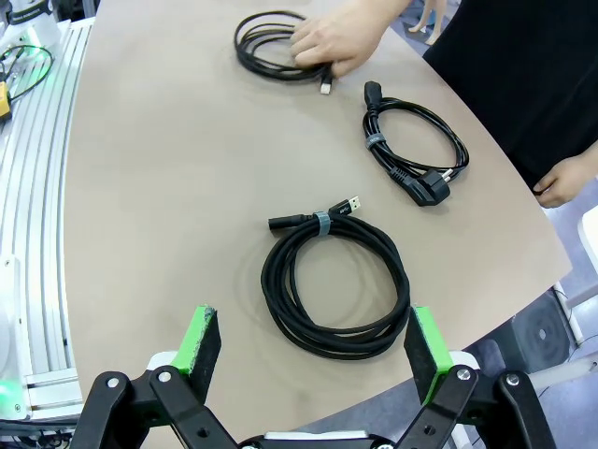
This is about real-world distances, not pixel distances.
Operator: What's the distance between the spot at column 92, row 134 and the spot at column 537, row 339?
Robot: 117.4cm.
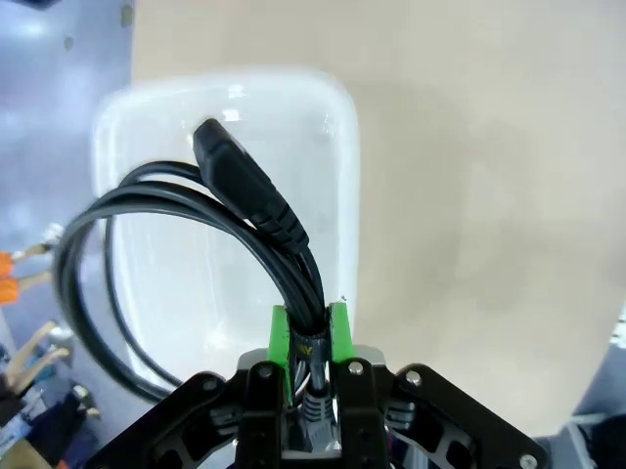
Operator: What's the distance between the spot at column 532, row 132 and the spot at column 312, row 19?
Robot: 22.7cm.
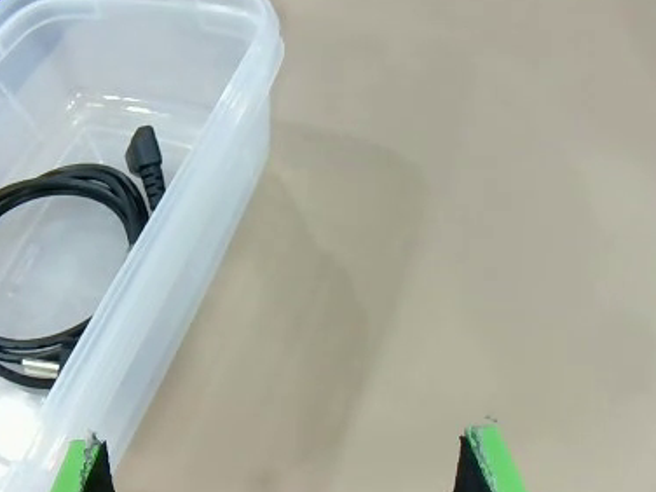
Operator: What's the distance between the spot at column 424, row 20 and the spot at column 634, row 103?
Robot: 18.1cm.
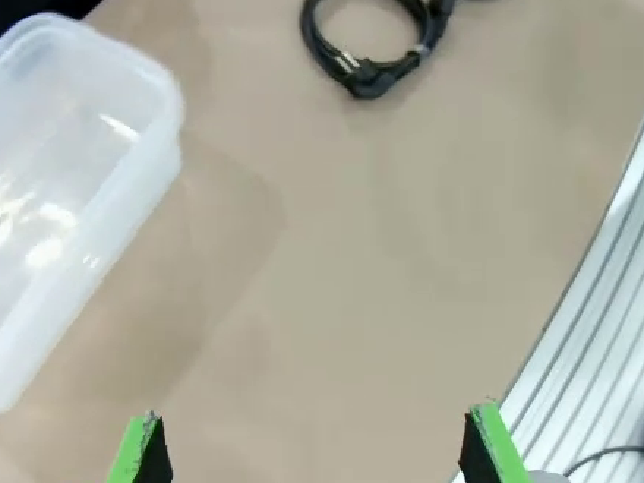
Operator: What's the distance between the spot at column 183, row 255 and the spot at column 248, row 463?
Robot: 18.7cm.
